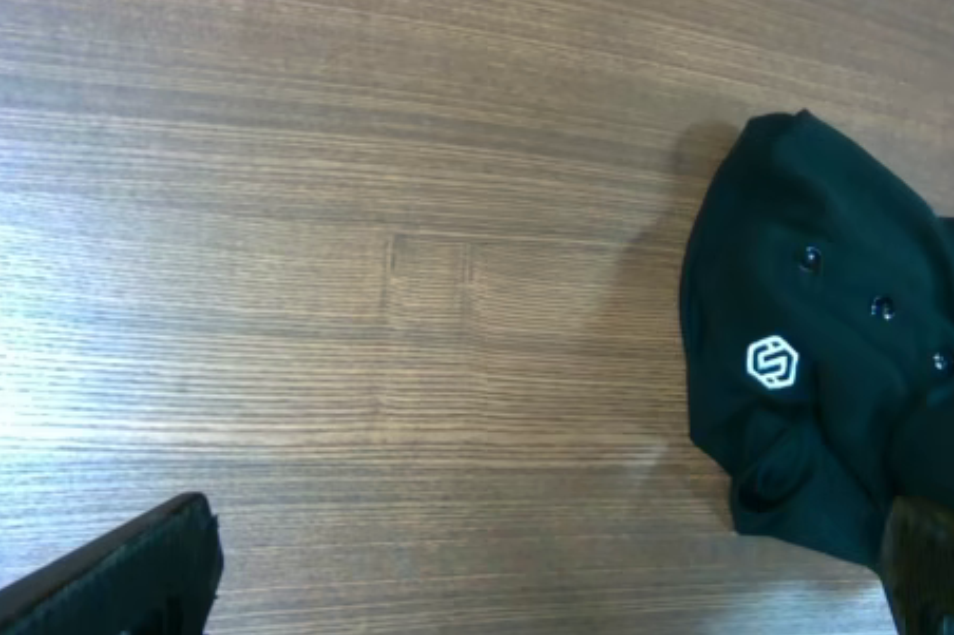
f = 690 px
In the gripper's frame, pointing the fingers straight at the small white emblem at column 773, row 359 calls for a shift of 95mm to the right and 88mm down.
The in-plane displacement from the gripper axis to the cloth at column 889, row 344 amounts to 146mm to the right and 82mm down.
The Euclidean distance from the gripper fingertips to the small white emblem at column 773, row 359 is 226mm.
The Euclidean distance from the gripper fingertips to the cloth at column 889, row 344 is 251mm.
